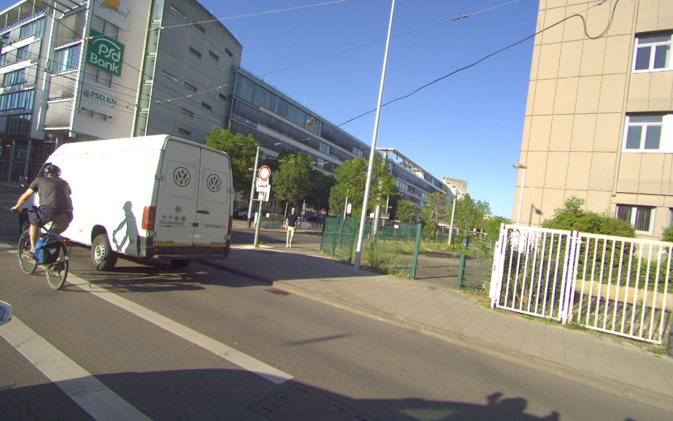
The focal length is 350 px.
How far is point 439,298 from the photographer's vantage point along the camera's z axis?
855 centimetres

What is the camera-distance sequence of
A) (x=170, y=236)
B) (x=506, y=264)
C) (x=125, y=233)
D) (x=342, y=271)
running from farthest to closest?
(x=342, y=271) → (x=506, y=264) → (x=125, y=233) → (x=170, y=236)

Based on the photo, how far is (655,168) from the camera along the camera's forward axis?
19.8 meters

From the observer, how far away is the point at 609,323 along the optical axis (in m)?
8.07

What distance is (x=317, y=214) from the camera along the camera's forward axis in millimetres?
75405

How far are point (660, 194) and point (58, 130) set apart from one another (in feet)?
181

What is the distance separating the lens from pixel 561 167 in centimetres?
2202

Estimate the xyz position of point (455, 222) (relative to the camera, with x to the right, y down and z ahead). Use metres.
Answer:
(15.14, 0.37, 44.74)

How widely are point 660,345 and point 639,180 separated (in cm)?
1816

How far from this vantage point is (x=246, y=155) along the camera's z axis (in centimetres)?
4256

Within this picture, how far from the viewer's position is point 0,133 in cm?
5044

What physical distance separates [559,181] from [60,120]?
167 ft

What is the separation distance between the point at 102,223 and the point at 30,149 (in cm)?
5480

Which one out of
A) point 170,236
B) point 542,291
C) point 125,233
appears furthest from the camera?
point 542,291

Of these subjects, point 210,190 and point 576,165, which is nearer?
point 210,190

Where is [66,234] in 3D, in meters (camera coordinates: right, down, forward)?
(-4.10, 0.22, 5.23)

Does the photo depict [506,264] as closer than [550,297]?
No

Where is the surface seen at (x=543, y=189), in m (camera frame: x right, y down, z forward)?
(13.38, -1.89, 22.47)

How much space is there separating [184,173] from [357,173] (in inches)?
493

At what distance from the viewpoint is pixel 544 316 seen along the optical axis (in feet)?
24.9

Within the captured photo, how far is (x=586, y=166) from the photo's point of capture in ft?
70.1

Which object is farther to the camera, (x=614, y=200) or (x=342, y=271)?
(x=614, y=200)

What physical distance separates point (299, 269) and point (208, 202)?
387cm
